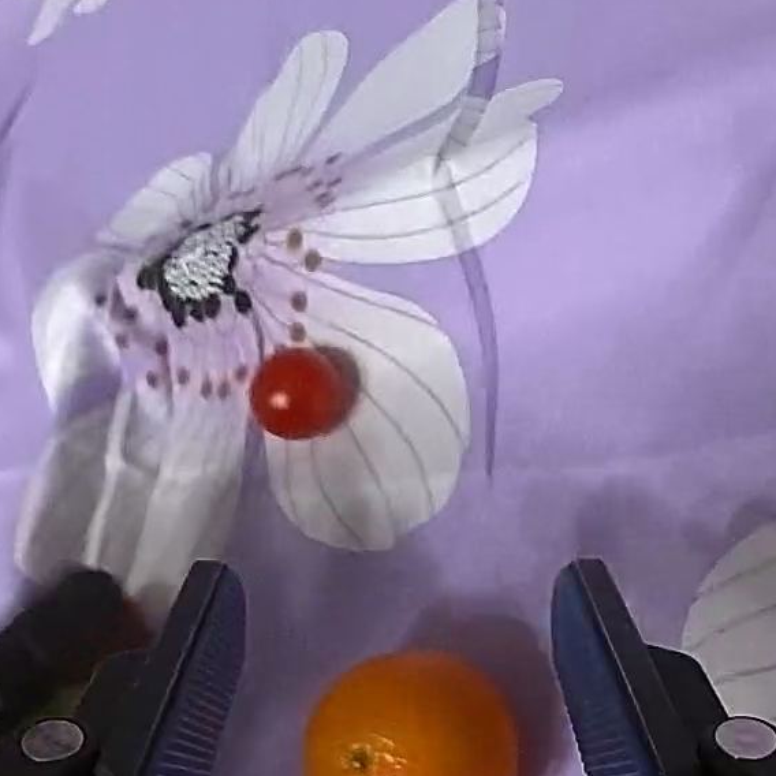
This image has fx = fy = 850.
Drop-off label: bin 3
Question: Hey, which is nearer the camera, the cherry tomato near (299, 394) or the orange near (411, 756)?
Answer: the orange

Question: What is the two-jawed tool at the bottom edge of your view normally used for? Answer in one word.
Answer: Gripping

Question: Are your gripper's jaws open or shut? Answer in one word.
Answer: Open

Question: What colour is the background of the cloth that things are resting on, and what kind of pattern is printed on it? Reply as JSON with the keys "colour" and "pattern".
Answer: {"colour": "purple", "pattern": "floral"}

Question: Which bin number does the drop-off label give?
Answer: The drop-off label gives bin 3.

